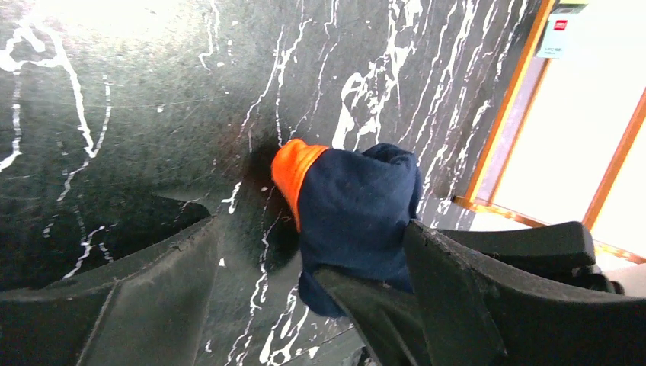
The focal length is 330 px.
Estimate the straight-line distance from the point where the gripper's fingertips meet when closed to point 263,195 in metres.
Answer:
0.037

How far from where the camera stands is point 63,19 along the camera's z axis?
3.51 inches

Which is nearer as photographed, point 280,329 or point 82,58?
point 82,58

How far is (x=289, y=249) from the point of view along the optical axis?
20.8cm

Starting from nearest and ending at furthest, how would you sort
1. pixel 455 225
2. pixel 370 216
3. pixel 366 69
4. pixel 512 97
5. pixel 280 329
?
pixel 370 216, pixel 366 69, pixel 280 329, pixel 512 97, pixel 455 225

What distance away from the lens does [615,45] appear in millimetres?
489

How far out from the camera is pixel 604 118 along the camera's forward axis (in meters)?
0.504

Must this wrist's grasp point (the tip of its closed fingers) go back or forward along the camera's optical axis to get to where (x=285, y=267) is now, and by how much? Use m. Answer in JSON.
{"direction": "forward", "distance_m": 0.061}

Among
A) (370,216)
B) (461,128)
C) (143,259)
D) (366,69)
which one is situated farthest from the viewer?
(461,128)

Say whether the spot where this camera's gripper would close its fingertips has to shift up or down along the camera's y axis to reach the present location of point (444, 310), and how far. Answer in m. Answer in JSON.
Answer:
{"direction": "down", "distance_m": 0.021}

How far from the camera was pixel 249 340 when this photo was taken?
20.9cm

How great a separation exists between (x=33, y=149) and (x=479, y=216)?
682 mm

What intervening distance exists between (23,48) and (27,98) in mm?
13

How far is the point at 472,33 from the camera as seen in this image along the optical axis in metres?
0.313

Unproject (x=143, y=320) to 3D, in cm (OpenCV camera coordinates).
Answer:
(-4.4, 3.4, 8.3)

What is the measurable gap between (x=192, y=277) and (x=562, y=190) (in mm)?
633

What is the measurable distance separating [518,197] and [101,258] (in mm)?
648

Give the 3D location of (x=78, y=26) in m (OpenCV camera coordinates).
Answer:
(-0.067, -0.045, 0.092)

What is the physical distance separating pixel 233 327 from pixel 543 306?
172 mm

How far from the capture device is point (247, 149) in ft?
0.506

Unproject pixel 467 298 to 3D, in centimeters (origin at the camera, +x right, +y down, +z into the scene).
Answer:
(4.0, 3.0, 8.7)

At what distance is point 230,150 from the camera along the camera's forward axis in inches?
5.78

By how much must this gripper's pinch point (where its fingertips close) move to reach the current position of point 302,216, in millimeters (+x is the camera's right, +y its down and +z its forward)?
(-4, -3, 8)

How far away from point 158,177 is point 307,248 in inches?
3.08

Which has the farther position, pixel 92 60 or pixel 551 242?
pixel 551 242

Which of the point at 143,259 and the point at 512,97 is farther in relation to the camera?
the point at 512,97

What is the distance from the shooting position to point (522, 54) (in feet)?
1.366
